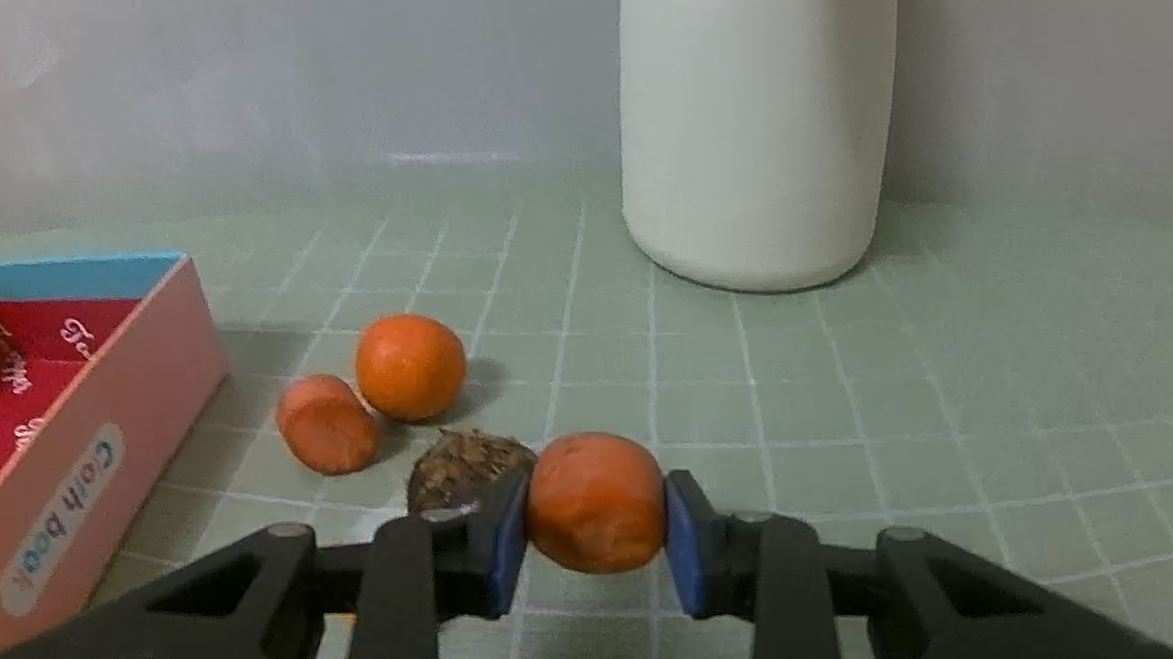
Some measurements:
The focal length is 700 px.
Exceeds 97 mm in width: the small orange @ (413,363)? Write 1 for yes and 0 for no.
0

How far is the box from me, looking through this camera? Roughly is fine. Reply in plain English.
Roughly 255 mm.

